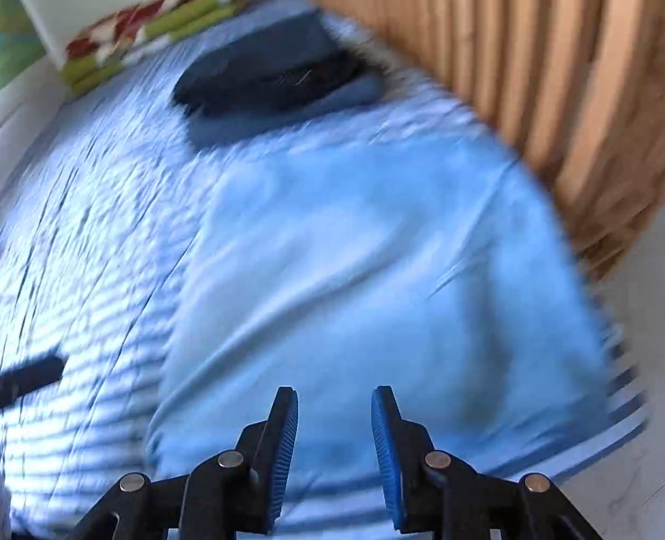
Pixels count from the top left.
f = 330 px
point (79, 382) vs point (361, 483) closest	point (361, 483)
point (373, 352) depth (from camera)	188 mm
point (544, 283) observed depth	183 mm
